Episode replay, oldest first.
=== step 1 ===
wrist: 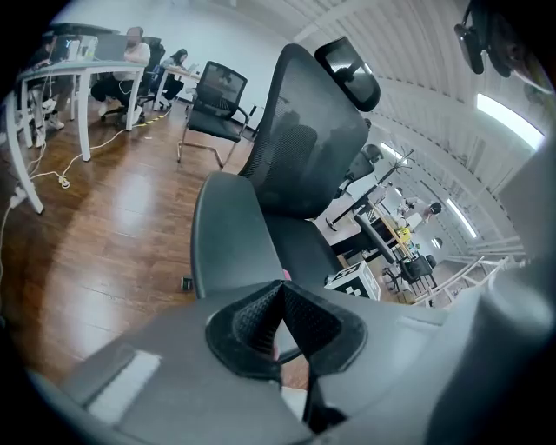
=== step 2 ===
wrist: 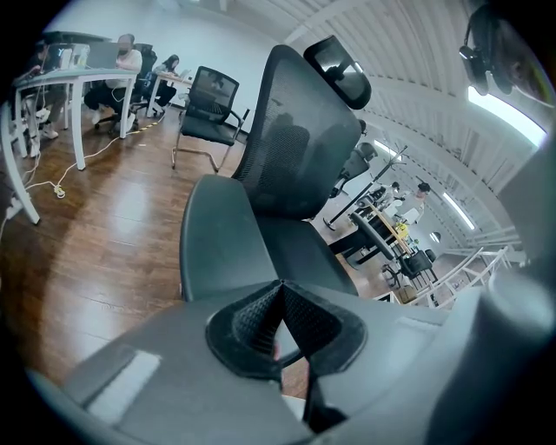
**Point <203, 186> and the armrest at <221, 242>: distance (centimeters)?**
8.5

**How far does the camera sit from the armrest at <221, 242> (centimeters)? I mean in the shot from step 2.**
11.3

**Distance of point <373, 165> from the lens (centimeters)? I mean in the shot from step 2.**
345.7

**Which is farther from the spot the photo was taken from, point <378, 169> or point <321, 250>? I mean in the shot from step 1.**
point <378, 169>

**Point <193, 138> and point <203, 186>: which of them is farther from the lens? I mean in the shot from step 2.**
point <193, 138>

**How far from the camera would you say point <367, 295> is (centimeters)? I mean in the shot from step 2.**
145.0

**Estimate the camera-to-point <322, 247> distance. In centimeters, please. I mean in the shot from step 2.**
54.2

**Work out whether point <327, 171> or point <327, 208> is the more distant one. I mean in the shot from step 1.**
point <327, 208>

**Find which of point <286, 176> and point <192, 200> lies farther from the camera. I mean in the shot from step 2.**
point <286, 176>

